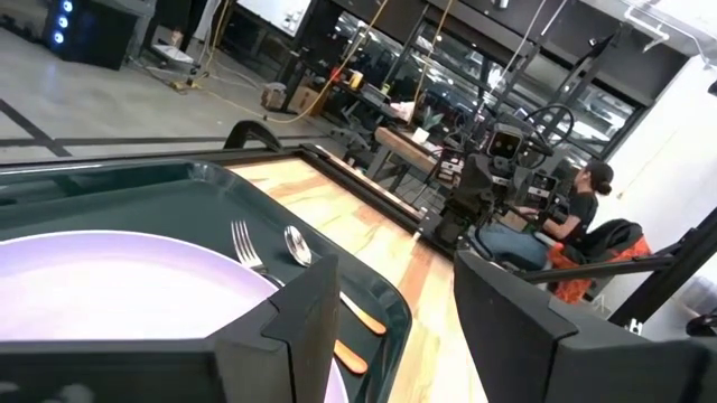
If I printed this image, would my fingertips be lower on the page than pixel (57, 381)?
No.
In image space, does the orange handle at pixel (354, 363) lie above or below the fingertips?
Below.
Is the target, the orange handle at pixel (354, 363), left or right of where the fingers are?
Left.
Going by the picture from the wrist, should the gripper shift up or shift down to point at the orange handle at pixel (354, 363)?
Down.
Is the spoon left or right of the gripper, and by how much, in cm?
8.8 centimeters left.
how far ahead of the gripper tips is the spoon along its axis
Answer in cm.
Roughly 30.6 centimeters.
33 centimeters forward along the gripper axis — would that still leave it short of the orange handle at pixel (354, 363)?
No.
